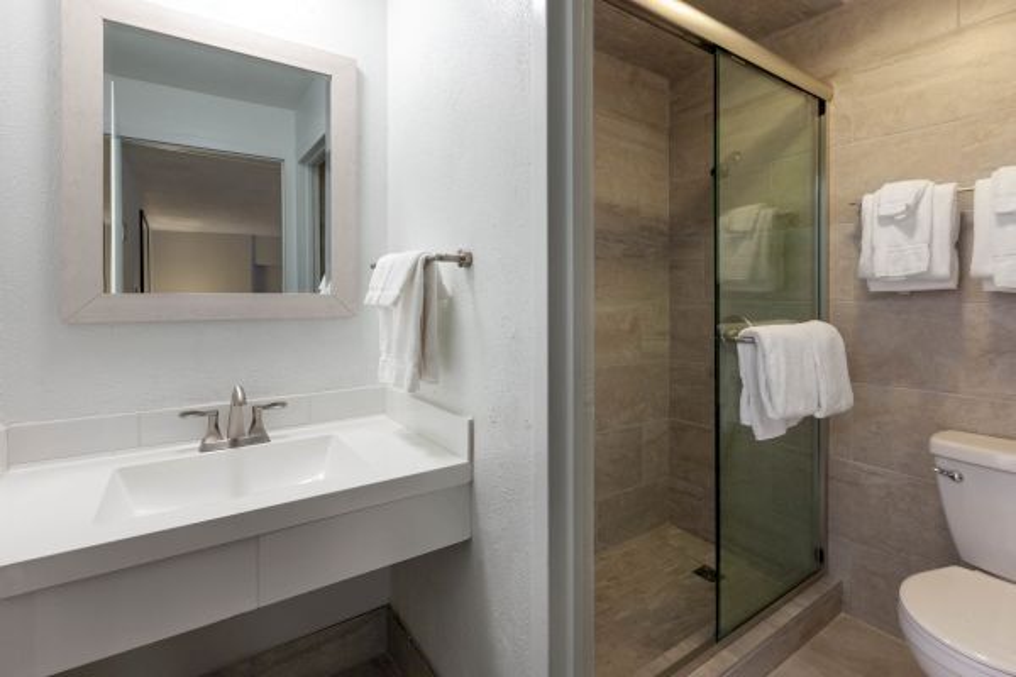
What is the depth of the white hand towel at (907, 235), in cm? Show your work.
Opposite edges: (904, 180), (901, 278)
Real size ≈ 30.4 cm
Size in pixels = sqrt((904 - 901)^2 + (278 - 180)^2) = 98 px
Focal length ≈ 480 px
Depth = focal length * real size / size in pixels = 480 * 30.4 / 98 = 148.9 cm
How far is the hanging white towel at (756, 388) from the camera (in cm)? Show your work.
Opposite edges: (736, 343), (790, 429)
Real size ≈ 31.8 cm
Size in pixels = sqrt((790 - 736)^2 + (429 - 343)^2) = 102 px
Depth = focal length * real size / size in pixels = 480 * 31.8 / 102 = 149.6 cm
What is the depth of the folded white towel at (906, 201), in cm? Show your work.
Opposite edges: (877, 191), (924, 191)
Real size ≈ 14.5 cm
Size in pixels = 924 - 877 = 47 px
Depth = focal length * real size / size in pixels = 480 * 14.5 / 47 = 148.1 cm
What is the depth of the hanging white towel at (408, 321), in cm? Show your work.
Opposite edges: (406, 251), (401, 391)
Real size ≈ 35.3 cm
Size in pixels = sqrt((406 - 401)^2 + (391 - 251)^2) = 140 px
Depth = focal length * real size / size in pixels = 480 * 35.3 / 140 = 121.0 cm
